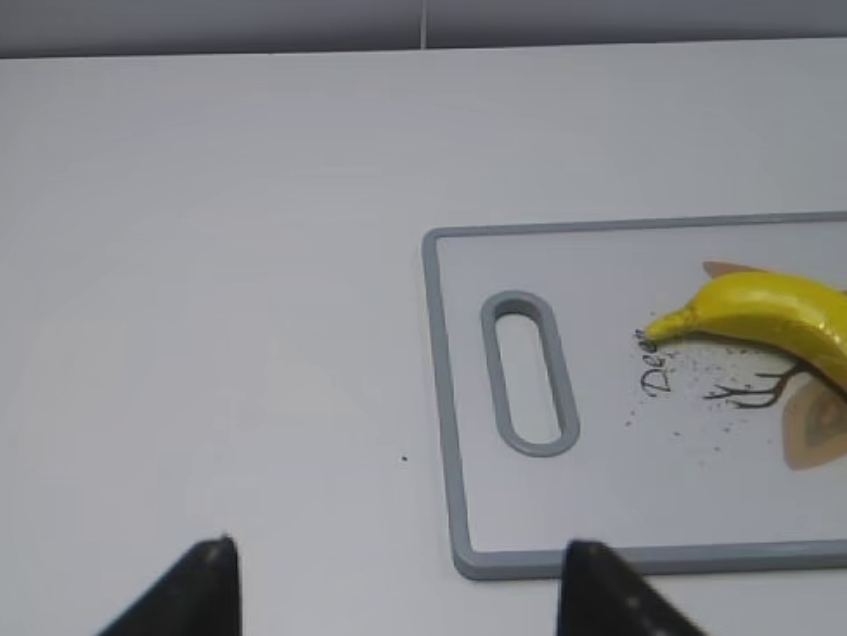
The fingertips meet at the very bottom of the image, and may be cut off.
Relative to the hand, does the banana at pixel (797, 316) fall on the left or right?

right

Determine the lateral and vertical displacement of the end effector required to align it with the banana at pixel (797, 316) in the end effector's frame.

20.0 centimetres right, then 4.6 centimetres down

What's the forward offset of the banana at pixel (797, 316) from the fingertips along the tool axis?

roughly 30.7 centimetres

